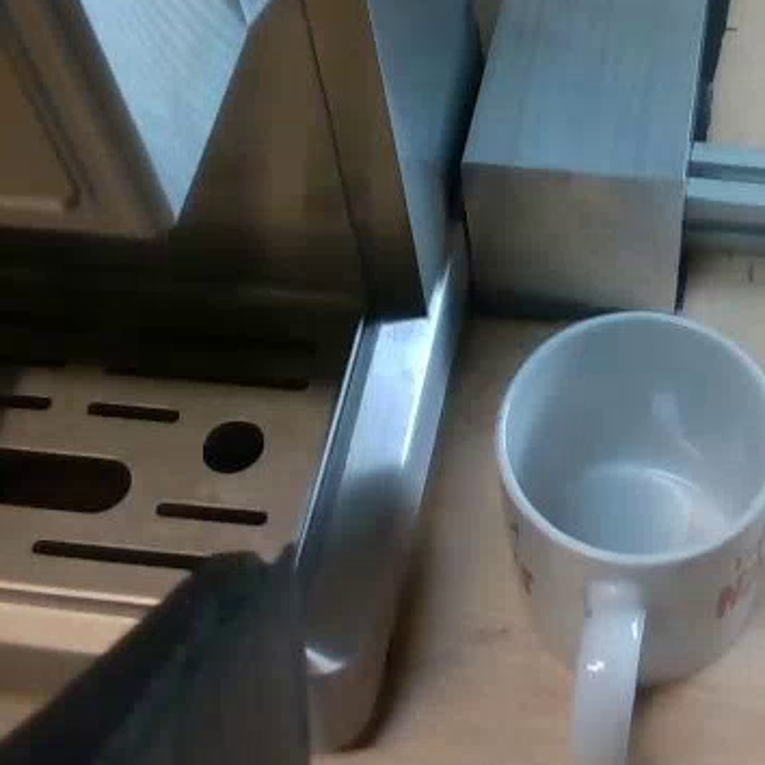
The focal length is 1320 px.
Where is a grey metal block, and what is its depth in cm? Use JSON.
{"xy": [575, 158], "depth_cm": 44.6}
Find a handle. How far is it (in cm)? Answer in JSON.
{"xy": [614, 632], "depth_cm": 35.1}
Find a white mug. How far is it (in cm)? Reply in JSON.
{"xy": [642, 426], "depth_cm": 43.3}
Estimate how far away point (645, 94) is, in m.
0.463
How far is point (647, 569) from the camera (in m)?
0.350
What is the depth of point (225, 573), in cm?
10.2
